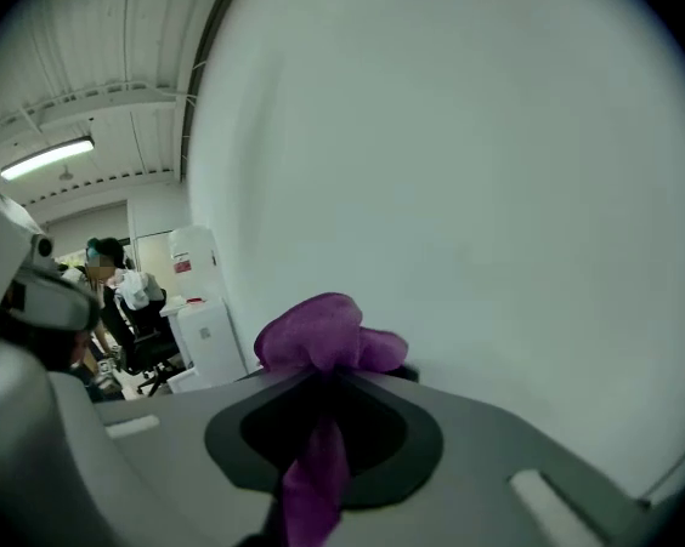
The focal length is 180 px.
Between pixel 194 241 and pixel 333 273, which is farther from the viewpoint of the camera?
pixel 194 241

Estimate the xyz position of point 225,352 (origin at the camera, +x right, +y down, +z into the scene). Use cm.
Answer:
(-74.5, 50.2, 98.8)

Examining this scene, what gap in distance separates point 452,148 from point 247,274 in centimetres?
60.0

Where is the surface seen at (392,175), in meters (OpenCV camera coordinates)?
(0.048, -0.094, 0.162)

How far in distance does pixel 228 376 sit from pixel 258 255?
42.25 inches

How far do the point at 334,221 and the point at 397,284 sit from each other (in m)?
0.112

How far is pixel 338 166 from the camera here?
0.204m

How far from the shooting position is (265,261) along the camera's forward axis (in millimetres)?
414

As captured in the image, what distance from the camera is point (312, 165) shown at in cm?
23.3

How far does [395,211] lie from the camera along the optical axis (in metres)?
0.169

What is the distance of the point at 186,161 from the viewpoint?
7.266 feet

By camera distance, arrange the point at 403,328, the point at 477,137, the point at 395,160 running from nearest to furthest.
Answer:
the point at 477,137
the point at 395,160
the point at 403,328

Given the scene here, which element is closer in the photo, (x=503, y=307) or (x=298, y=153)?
(x=503, y=307)

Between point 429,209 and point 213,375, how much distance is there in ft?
4.623

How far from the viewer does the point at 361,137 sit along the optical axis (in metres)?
0.173

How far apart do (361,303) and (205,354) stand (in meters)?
1.201

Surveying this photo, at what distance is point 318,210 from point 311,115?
0.461 feet

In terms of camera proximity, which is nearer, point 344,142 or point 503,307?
point 503,307

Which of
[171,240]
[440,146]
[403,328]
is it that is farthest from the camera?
[171,240]

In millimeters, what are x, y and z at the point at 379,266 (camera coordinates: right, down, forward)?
(40, -8, 196)

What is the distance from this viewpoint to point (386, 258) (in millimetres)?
188

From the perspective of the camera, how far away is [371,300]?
0.213 meters

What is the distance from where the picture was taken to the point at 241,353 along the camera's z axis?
1.048m
